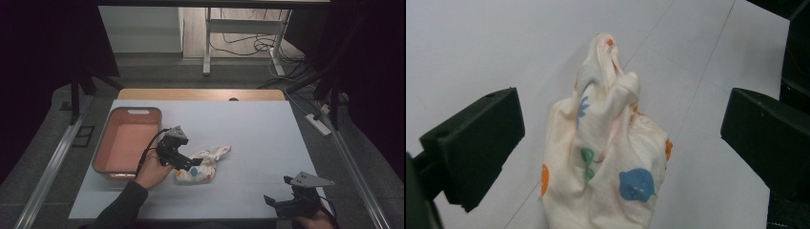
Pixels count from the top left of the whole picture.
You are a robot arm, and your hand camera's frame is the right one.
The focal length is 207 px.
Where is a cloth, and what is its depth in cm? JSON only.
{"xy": [606, 157], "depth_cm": 15.3}
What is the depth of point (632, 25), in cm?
29.7
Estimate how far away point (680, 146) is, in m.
0.216
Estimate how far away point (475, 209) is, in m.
0.157
